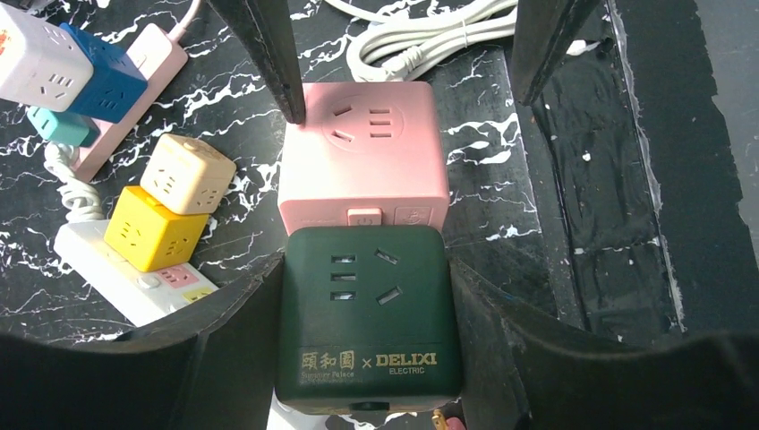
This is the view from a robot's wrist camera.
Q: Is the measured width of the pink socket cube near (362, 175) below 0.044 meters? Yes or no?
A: no
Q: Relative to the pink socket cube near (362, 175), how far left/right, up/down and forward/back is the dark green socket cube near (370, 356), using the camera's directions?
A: right by 0.003 meters / down by 0.054 meters / back by 0.020 meters
